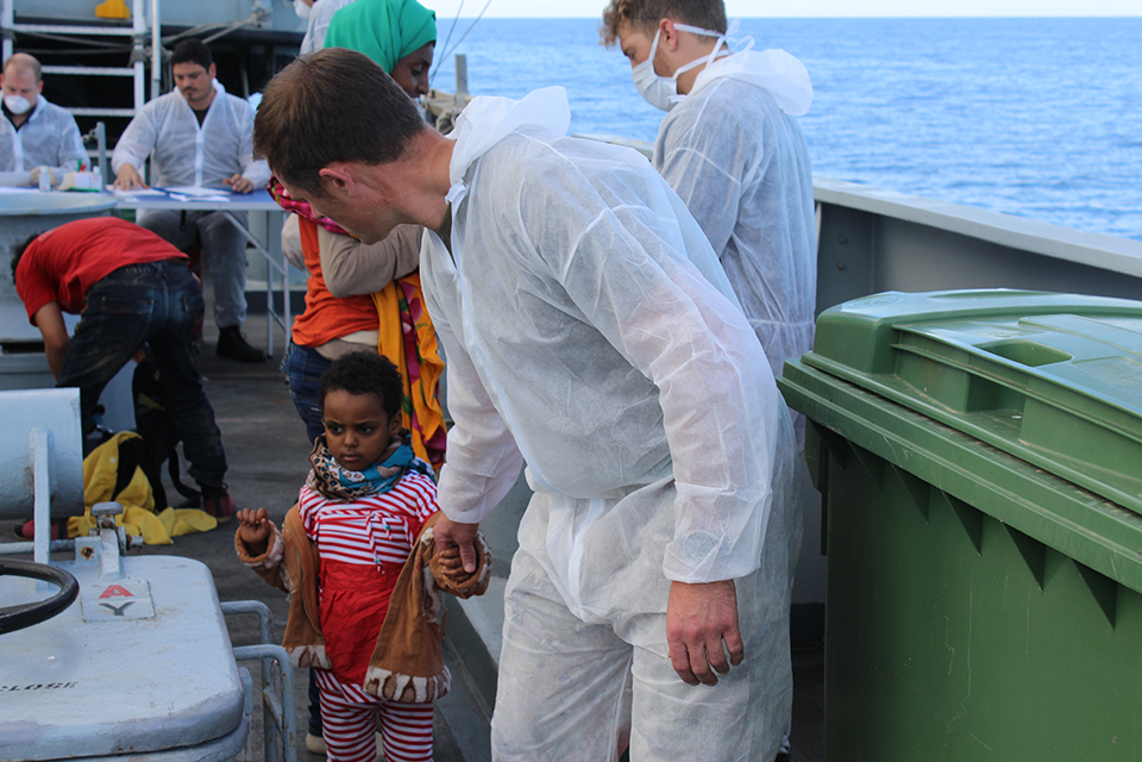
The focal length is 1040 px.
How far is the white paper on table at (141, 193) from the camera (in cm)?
631.6
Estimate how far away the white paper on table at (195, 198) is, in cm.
624.2
